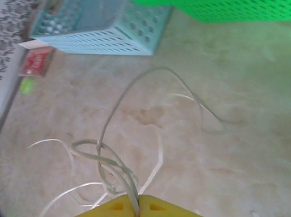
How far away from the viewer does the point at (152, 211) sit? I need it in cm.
Maybe 7cm.
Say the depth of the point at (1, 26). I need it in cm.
The point at (1, 26) sits about 66cm away.
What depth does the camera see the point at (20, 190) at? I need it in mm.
Looks like 458mm.
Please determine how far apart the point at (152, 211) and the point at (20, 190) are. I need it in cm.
It comes to 48cm.
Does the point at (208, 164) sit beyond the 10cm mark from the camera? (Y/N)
Y
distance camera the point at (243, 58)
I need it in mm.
I'd estimate 252mm.
